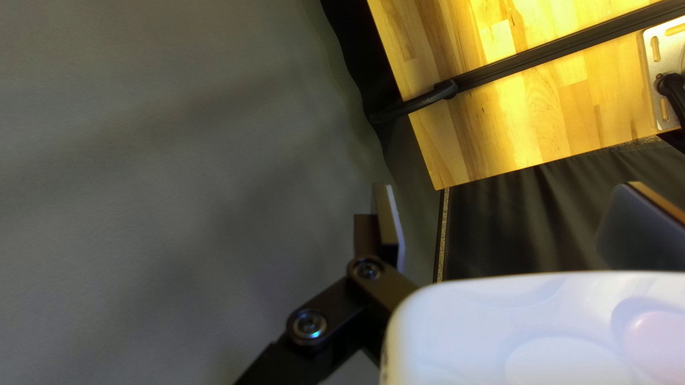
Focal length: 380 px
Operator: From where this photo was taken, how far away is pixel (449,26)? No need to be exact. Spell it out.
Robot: Fifty centimetres.
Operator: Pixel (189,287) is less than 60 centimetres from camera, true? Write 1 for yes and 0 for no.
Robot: 1
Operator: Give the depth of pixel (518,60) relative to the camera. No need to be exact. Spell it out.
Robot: Fifty centimetres.
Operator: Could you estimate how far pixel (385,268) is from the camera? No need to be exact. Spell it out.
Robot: Ten centimetres.
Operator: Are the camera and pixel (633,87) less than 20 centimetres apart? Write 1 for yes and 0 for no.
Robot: 0
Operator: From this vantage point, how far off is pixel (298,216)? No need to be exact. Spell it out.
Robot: Forty-two centimetres.
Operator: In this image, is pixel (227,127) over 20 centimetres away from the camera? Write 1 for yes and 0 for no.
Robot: 1
